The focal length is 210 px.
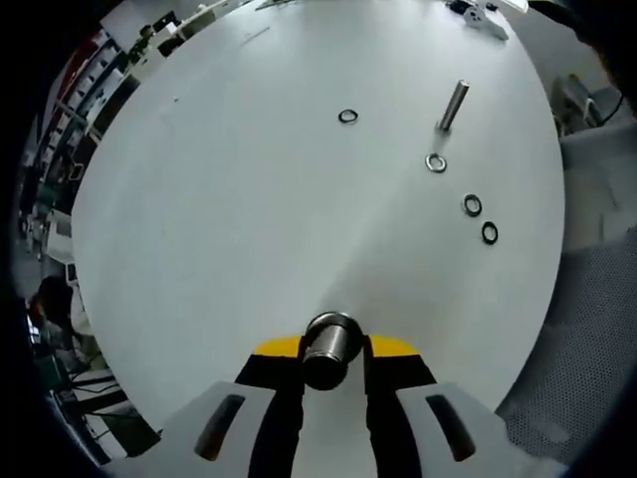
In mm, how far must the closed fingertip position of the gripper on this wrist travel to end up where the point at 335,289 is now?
29

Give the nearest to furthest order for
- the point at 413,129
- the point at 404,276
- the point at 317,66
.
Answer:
the point at 404,276 → the point at 413,129 → the point at 317,66

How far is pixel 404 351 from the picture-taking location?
83 millimetres

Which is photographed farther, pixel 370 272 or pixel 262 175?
pixel 262 175

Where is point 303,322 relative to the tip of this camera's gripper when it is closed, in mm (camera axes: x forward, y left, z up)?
(20, 18, -6)

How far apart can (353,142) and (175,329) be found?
9.64 inches

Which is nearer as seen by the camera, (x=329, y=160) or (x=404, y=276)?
(x=404, y=276)

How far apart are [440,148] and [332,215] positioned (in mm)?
114

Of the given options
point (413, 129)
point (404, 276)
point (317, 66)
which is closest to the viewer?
point (404, 276)

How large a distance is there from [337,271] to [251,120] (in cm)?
18.0

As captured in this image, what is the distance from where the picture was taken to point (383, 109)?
6.67 inches

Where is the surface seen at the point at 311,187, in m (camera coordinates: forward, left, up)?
(0.162, 0.016, 0.044)

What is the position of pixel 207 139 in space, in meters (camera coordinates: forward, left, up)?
(0.192, 0.143, 0.120)

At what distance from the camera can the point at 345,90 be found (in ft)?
0.59

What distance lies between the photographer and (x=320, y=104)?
0.587ft

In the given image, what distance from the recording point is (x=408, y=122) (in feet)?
0.54

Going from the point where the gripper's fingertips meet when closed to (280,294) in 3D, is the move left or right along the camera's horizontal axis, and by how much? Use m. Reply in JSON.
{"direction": "left", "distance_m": 0.035}

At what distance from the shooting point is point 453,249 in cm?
14.0

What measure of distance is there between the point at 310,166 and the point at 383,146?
6.5 cm

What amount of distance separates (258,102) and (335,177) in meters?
0.14

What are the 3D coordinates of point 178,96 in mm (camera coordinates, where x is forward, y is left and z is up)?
(237, 281, 272)

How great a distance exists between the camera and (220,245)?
0.16 meters

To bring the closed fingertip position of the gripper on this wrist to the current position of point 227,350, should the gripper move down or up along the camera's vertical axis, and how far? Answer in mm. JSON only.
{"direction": "down", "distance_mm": 39}

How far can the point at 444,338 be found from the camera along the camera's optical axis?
12.8 cm

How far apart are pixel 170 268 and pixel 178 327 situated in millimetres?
60

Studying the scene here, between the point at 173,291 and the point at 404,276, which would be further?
the point at 173,291

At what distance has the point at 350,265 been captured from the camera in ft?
0.48
